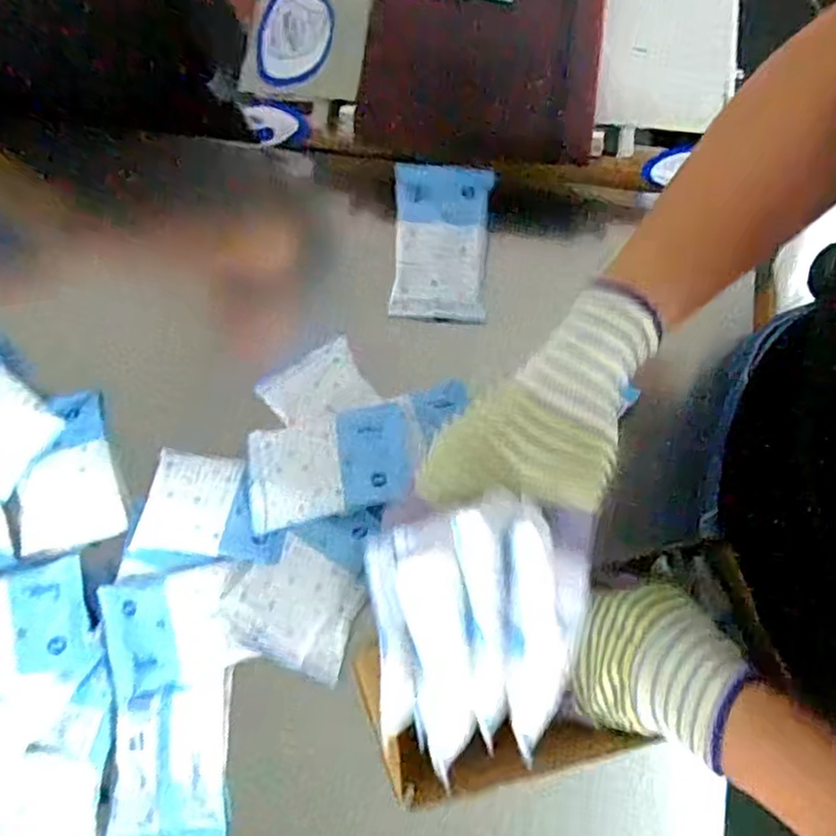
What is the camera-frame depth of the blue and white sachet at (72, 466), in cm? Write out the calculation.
Opposite edges: (72, 394), (72, 550)
Real size across the view ≈ 13.3 cm
Size in the image = 550 - 394 = 156 px
Focal length ≈ 700 px
Depth = focal length * real size / size in the image = 700 * 13.3 / 156 = 59.7 cm
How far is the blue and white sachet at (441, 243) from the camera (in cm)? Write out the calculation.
Opposite edges: (445, 166), (435, 320)
Real size across the view ≈ 13.6 cm
Size in the image = sqrt((445 - 435)^2 + (320 - 166)^2) = 154 px
Depth = focal length * real size / size in the image = 700 * 13.6 / 154 = 61.8 cm
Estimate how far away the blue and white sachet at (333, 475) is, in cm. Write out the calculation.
Opposite edges: (248, 485), (421, 446)
Real size across the view ≈ 14.3 cm
Size in the image = sqrt((421 - 248)^2 + (485 - 446)^2) = 177 px
Depth = focal length * real size / size in the image = 700 * 14.3 / 177 = 56.6 cm
